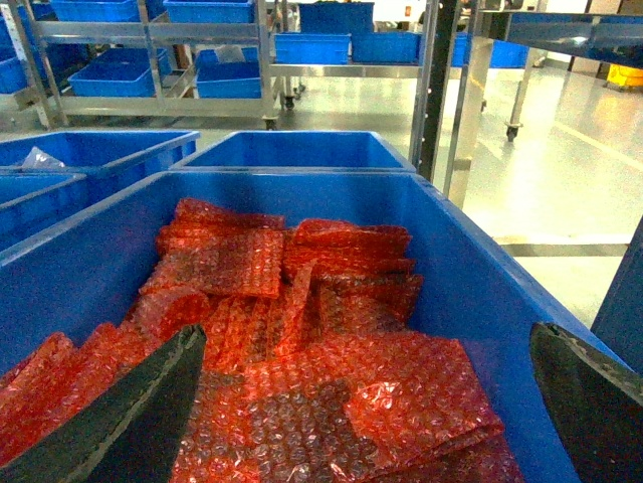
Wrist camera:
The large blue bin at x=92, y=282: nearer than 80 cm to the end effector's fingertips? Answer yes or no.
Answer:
yes
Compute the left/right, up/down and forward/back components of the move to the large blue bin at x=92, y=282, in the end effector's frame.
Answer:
left: 21.8 cm, down: 12.9 cm, forward: 20.9 cm
